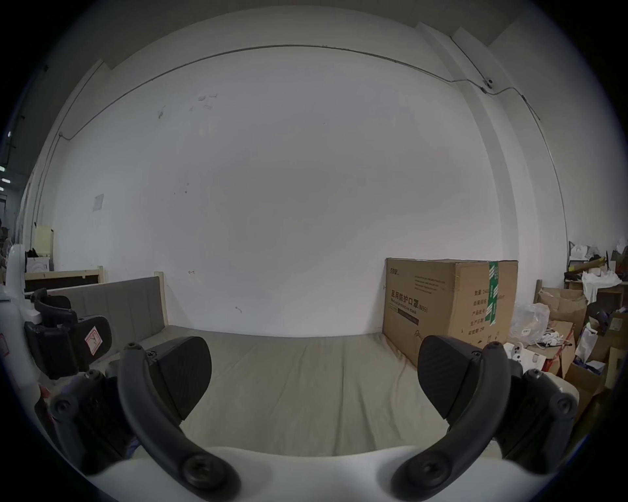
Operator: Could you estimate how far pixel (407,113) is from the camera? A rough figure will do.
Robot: 1.13 m
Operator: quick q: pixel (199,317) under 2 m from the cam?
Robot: yes
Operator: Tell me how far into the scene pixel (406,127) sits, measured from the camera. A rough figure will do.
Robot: 1.13 m
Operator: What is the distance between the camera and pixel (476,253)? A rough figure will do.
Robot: 1.14 m
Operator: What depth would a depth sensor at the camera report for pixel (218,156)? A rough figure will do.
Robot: 1.05 m
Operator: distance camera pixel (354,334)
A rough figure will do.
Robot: 1.09 m
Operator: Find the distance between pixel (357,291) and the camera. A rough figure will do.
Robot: 1.10 m
